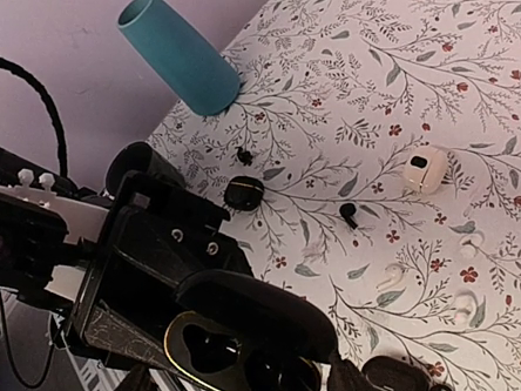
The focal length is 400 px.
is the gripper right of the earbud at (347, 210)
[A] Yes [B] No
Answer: B
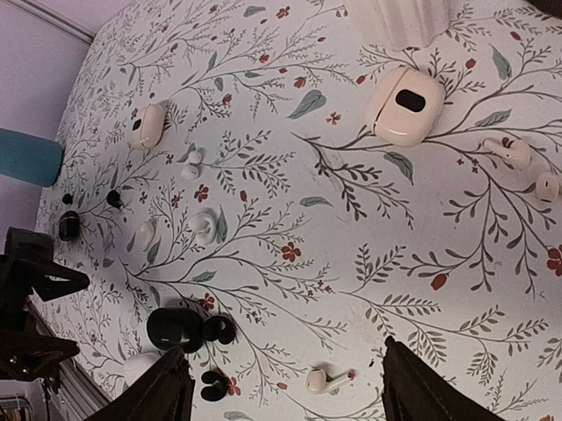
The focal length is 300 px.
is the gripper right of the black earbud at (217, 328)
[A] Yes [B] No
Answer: A
